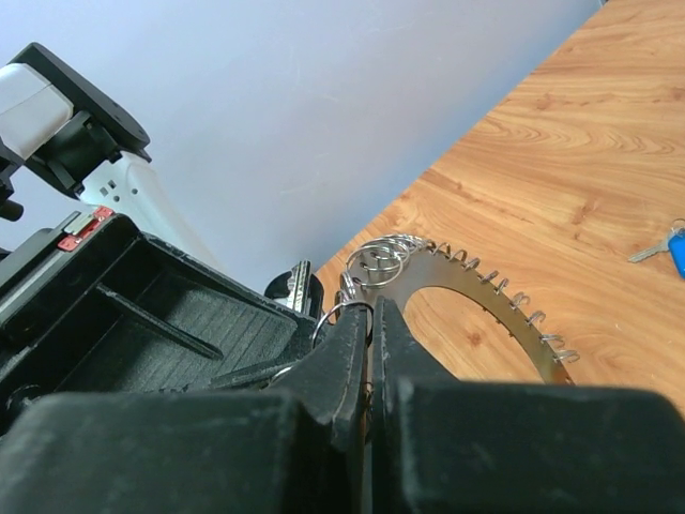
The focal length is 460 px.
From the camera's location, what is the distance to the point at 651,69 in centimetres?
52.7

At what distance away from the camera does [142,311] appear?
6.03 inches

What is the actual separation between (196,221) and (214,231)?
0.103ft

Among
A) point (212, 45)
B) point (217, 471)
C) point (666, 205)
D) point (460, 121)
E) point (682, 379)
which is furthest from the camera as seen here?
point (460, 121)

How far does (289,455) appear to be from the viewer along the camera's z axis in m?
0.035

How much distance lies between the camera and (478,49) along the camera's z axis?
2.409 ft

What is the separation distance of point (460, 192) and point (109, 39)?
50.0 centimetres

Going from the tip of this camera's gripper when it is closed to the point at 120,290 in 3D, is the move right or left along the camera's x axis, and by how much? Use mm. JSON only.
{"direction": "left", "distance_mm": 77}

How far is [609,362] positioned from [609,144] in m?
0.276

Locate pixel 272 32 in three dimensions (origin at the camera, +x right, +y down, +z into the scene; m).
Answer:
(-0.098, -0.317, 0.651)

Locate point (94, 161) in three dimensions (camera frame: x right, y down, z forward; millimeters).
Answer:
(-224, -87, 427)

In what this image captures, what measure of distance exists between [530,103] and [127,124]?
0.535m

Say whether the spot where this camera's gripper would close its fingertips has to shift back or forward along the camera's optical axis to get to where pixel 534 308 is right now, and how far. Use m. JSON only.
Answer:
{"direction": "forward", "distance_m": 0.256}

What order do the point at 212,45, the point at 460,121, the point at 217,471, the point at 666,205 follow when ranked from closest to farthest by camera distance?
the point at 217,471 < the point at 666,205 < the point at 212,45 < the point at 460,121

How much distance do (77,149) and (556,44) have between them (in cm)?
74.8

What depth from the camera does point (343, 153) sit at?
2.409ft

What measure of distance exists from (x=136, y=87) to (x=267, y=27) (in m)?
0.196

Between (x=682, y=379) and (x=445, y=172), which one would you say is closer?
(x=682, y=379)

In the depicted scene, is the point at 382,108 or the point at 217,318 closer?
the point at 217,318

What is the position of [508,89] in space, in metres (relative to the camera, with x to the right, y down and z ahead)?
(0.287, -0.289, 0.770)

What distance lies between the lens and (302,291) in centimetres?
16.1

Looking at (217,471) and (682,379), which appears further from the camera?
(682,379)

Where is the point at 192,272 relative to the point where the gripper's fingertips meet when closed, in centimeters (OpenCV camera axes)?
(-5.4, -1.2, 1.1)

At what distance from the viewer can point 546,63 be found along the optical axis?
0.712m

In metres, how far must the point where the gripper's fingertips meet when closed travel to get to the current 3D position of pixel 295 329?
0.019

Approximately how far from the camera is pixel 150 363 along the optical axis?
14.9 cm

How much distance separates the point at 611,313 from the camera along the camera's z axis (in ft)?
1.159
